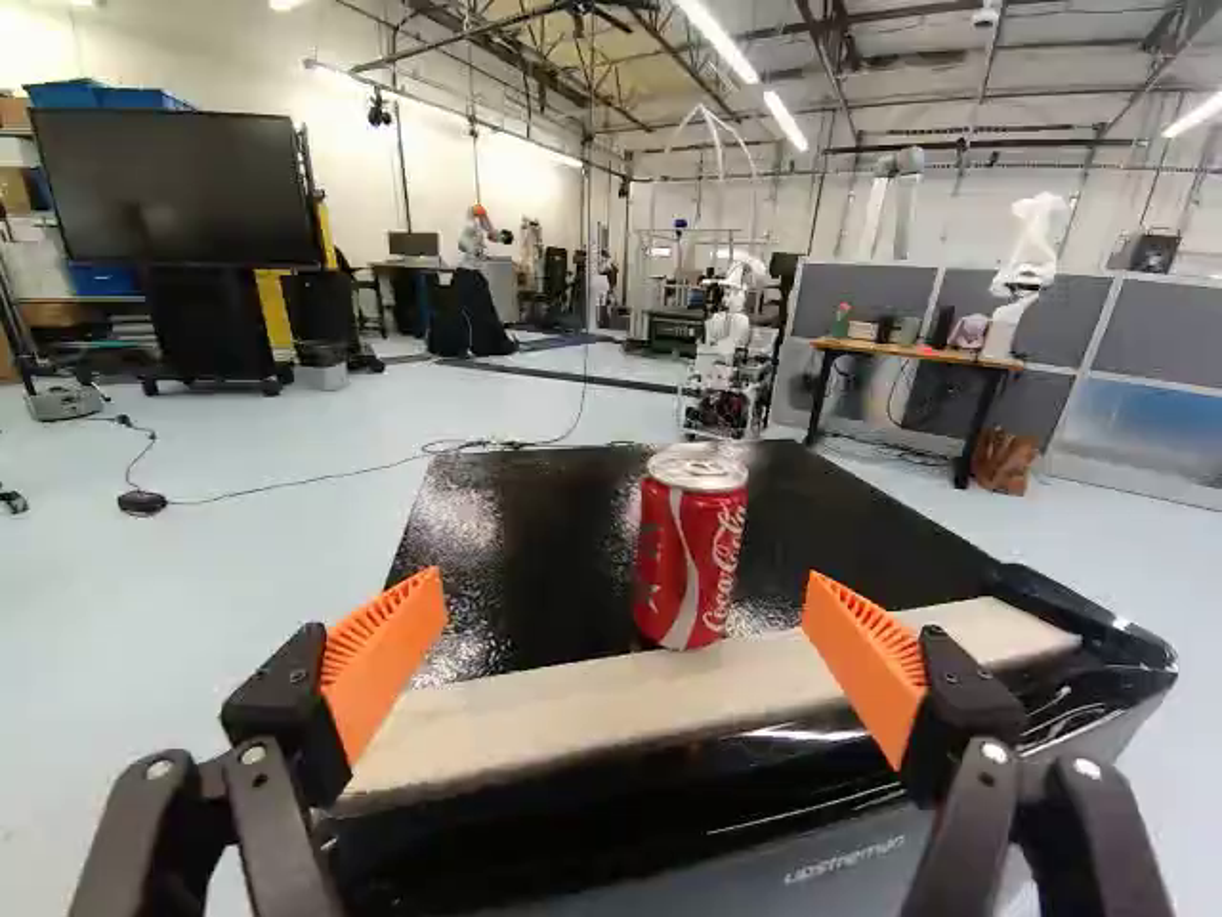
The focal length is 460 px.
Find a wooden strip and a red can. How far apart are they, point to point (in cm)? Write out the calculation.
Wooden strip: pixel (461, 736), depth: about 21.3 cm
Red can: pixel (694, 491), depth: about 22.4 cm
Difference across the image: about 15.8 cm
Depth difference = 22.4 - 21.3 = 1.1 cm
Straight-line distance = sqrt(difference across the image^2 + depth difference^2) = sqrt(15.8^2 + 1.1^2) = 15.8 cm
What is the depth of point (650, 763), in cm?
21.1
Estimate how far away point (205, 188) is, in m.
2.778
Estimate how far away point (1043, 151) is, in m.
6.236
